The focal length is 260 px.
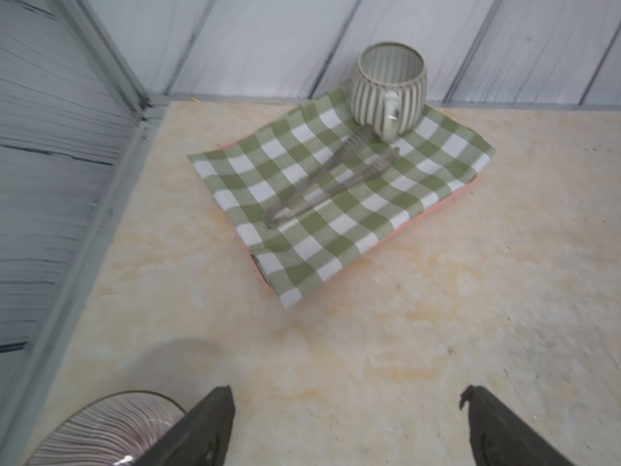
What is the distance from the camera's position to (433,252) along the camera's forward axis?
280 mm

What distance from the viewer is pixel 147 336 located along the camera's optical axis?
10.39 inches

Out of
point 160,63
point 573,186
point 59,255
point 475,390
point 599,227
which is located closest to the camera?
point 475,390

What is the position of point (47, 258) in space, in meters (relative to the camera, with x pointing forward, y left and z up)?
(0.349, 0.309, -0.030)

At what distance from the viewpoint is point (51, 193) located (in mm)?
368

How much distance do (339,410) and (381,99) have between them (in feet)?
1.01

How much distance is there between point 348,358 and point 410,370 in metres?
0.06

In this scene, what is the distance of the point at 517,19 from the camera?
33.6 centimetres

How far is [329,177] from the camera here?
0.33 m

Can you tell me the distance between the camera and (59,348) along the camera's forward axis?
273 millimetres

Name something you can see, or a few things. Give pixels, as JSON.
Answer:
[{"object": "ribbed glass dish", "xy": [110, 426]}]

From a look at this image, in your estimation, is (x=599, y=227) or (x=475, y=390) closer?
(x=475, y=390)

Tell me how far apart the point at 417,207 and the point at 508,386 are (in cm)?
18.2

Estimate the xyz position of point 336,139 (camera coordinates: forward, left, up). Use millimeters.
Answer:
(364, -39, 119)

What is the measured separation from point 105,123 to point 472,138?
517 millimetres

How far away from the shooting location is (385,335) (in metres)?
0.24

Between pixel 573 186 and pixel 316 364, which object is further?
pixel 573 186

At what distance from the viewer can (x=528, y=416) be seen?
0.651ft
